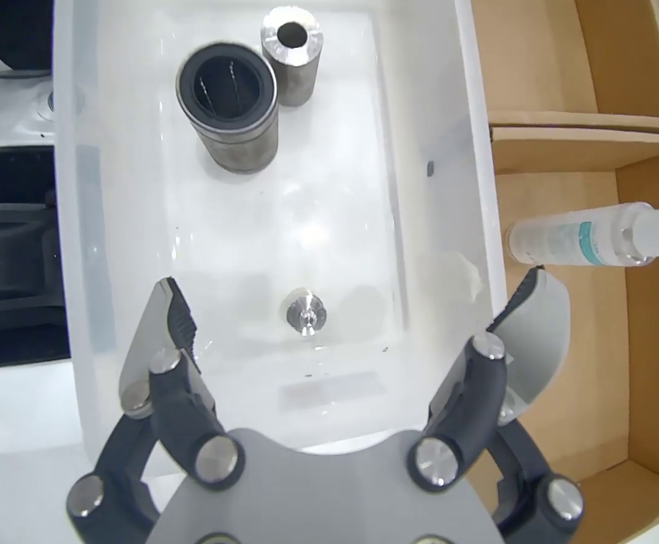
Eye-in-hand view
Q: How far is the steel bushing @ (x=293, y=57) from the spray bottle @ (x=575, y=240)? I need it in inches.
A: roughly 8.5 in
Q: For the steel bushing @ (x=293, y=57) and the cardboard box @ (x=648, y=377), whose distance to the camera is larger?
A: the cardboard box
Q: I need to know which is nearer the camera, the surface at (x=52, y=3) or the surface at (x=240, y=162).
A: the surface at (x=240, y=162)
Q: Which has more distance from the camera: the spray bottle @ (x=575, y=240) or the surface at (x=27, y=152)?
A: the surface at (x=27, y=152)
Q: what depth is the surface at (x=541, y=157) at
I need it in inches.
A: roughly 8.4 in
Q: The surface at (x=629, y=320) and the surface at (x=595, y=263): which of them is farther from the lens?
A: the surface at (x=629, y=320)
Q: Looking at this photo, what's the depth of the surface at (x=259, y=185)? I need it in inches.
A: roughly 8.6 in
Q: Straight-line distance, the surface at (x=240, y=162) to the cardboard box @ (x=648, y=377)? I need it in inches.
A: roughly 16.6 in
